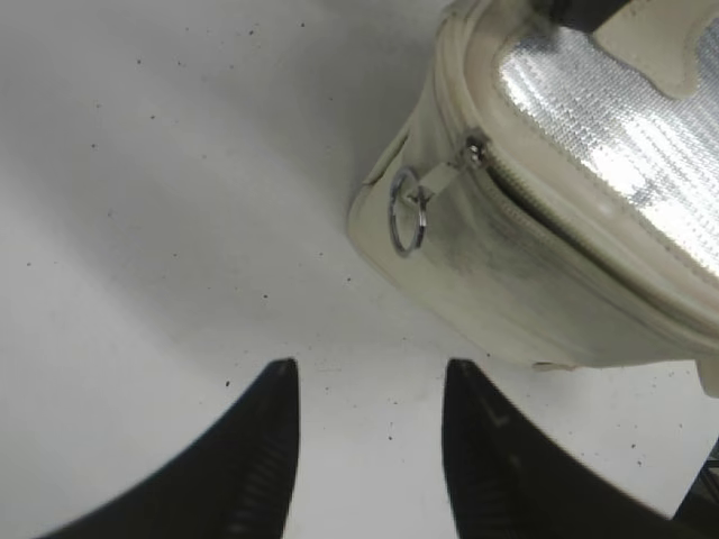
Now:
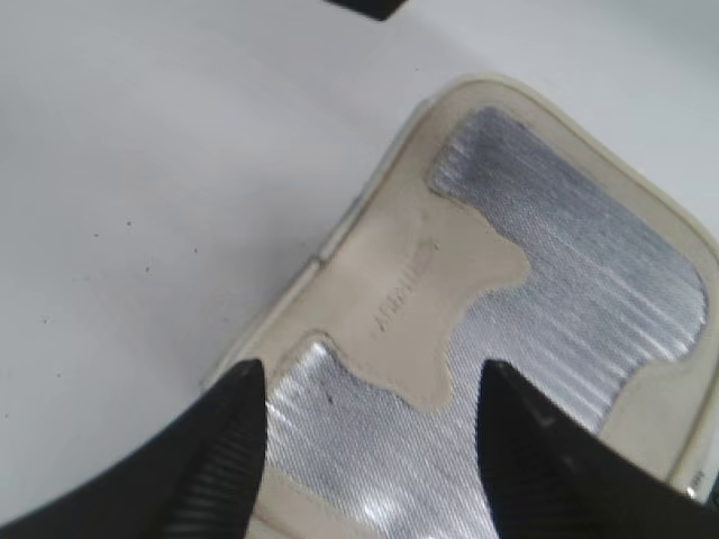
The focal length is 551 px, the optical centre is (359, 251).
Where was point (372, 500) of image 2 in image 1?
[600, 145]
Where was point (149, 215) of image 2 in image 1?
out of view
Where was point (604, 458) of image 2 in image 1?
on the gripper
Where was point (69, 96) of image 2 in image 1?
out of view
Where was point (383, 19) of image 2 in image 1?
out of view
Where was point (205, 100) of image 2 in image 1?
out of view
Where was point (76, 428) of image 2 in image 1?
[166, 167]
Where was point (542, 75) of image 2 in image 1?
out of view
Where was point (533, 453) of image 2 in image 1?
on the gripper
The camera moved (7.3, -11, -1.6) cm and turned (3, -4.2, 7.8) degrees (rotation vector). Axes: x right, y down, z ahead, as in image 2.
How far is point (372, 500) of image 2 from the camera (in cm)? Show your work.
In image 1: (600, 145)
Lens distortion: small
Corrected for the turn = (600, 145) rotated by (-3, 4.2, -7.8) degrees = (632, 136)
Disparity in y = 136 - 500 = -364 px
Pixels from centre = 136 - 251 = -115 px
Depth = (focal length * move down - pixels from centre * move ahead) / disparity = (551 * (-11) - (-115) * (-1.6)) / (-364) = (-6061 - 184) / (-364) = -6245 / (-364) = 17.2 cm
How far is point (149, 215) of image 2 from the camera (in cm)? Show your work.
In image 1: out of view, so can't triangulate
Depth ≈ 34.1 cm
